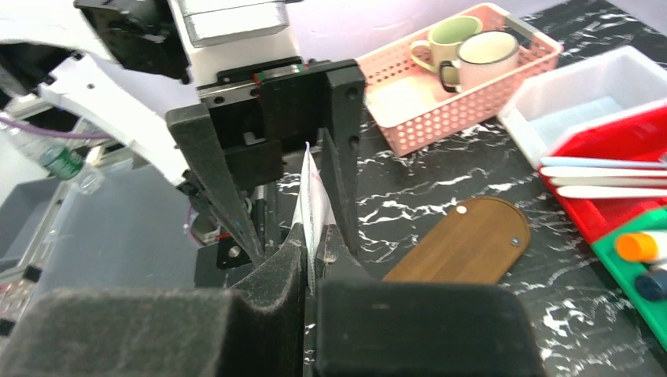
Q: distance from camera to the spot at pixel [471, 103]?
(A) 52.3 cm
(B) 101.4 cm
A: (A) 52.3 cm
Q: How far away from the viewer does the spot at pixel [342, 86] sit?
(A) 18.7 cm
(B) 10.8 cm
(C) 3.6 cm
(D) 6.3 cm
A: (A) 18.7 cm
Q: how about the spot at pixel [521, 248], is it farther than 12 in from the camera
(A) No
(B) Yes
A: (B) Yes
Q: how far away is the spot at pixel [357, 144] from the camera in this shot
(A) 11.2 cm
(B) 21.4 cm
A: (B) 21.4 cm
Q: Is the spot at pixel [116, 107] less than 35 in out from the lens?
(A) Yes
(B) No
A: (A) Yes
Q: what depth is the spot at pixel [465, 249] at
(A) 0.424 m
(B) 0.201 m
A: (A) 0.424 m
